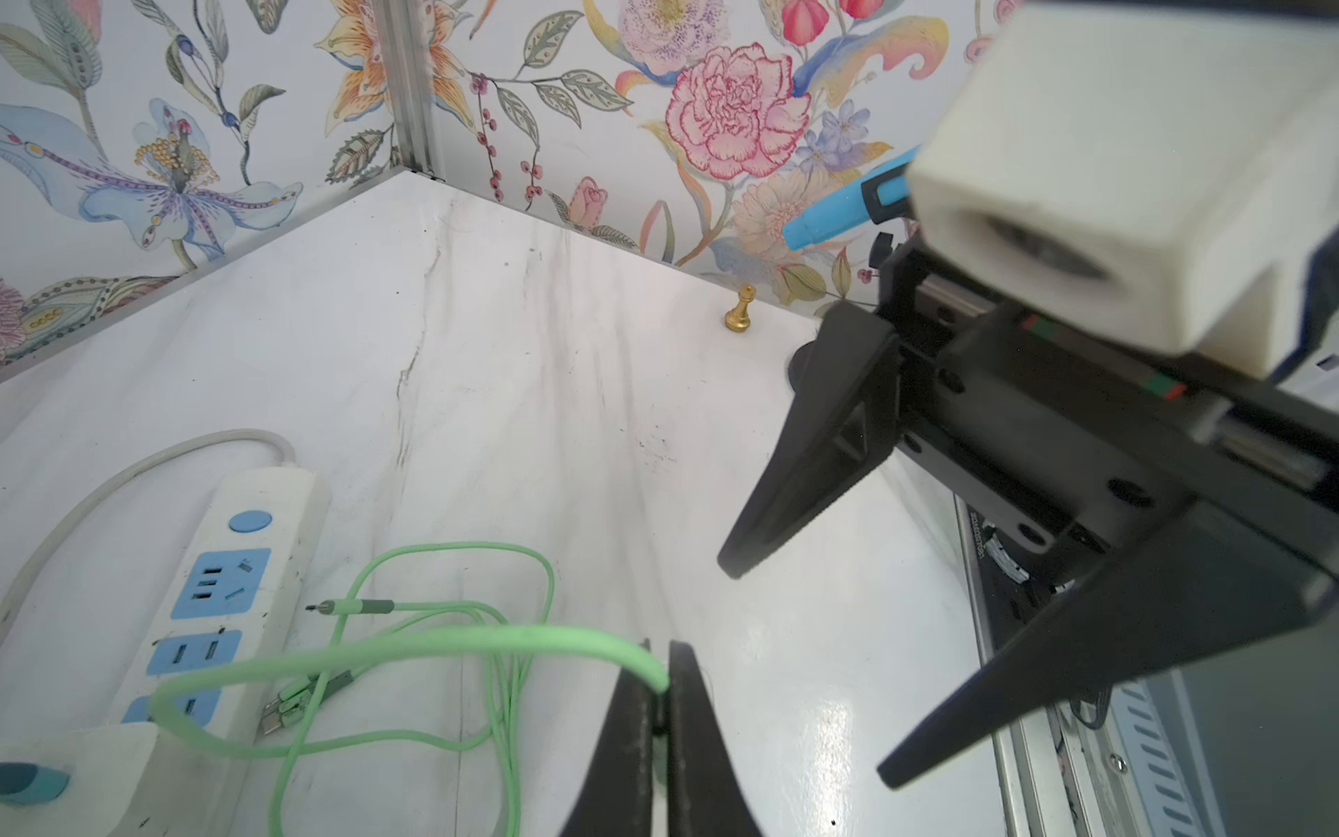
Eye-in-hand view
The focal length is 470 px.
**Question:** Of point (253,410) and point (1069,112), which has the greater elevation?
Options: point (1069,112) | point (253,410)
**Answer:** point (1069,112)

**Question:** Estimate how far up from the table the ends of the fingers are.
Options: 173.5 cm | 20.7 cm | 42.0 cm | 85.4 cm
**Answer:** 20.7 cm

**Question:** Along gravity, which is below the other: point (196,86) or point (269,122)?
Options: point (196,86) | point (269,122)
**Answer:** point (269,122)

